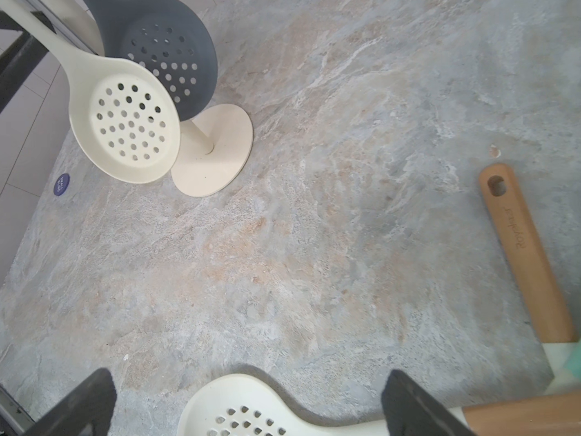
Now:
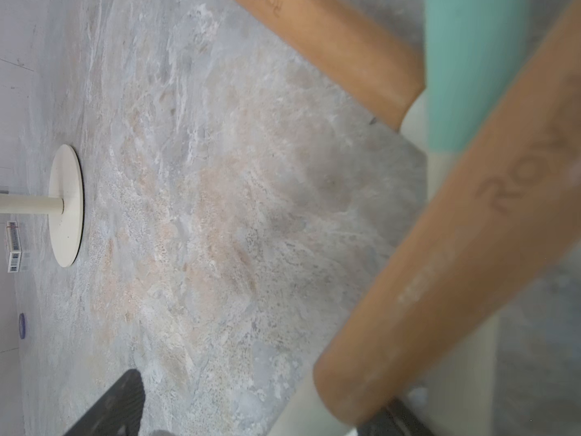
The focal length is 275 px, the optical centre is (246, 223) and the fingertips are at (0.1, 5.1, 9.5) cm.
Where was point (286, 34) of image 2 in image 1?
[511, 255]
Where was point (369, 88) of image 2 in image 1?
[545, 319]
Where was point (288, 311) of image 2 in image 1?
[421, 366]
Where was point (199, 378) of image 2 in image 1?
[319, 358]
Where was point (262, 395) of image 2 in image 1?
[374, 393]
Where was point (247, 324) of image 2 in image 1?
[384, 354]
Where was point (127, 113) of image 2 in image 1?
[339, 158]
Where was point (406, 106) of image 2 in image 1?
[557, 340]
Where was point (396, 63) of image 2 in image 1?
[562, 320]
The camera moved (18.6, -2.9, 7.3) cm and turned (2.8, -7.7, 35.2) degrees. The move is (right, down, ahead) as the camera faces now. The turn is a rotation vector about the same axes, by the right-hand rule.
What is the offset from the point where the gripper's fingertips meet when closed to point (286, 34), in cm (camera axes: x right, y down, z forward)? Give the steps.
In image 1: (511, 255)
Lens distortion: small
Corrected for the turn = (511, 255) rotated by (-2.8, 7.7, -35.2) degrees = (557, 79)
Shift in x = 557 - 286 = 271 px
Pixels from centre = 557 - 246 = 311 px
Depth = (focal length * move right - pixels from centre * move ahead) / shift = (275 * 18.6 - 311 * 7.3) / 271 = (5115 - 2270.3) / 271 = 2844.7 / 271 = 10.5 cm
Right of the camera ≈ 1.5 cm
Down from the camera ≈ -6.7 cm
Offset = (right, down, depth) - fingertips = (1.5, -6.7, 10.5) - (0.1, 5.1, 9.5) = (1.4, -11.8, 1.0) cm
Between the fingers? no
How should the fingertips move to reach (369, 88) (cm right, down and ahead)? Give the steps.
In image 1: (545, 319)
Lens distortion: small
Corrected for the turn = (545, 319) rotated by (-2.8, 7.7, -35.2) degrees = (645, 113)
Shift in x = 645 - 369 = 276 px
Pixels from centre = 645 - 246 = 399 px
Depth = (focal length * move right - pixels from centre * move ahead) / shift = (275 * 18.6 - 399 * 7.3) / 276 = (5115 - 2912.7) / 276 = 2202.3 / 276 = 8.0 cm
Right of the camera ≈ 3.6 cm
Down from the camera ≈ -3.7 cm
Offset = (right, down, depth) - fingertips = (3.6, -3.7, 8.0) - (0.1, 5.1, 9.5) = (3.5, -8.8, -1.5) cm
Between the fingers? no
